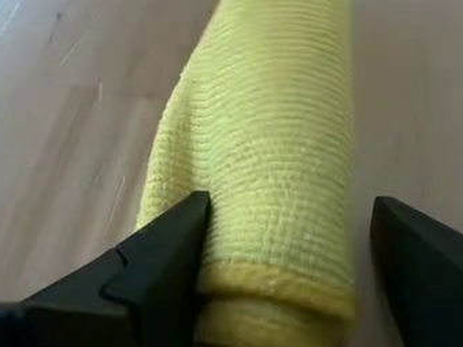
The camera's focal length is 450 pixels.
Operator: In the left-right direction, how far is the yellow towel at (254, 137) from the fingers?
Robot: Left: 1.1 cm.
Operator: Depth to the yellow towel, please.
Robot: 10.4 cm.
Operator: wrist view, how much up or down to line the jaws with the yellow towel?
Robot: Up: 2.1 cm.
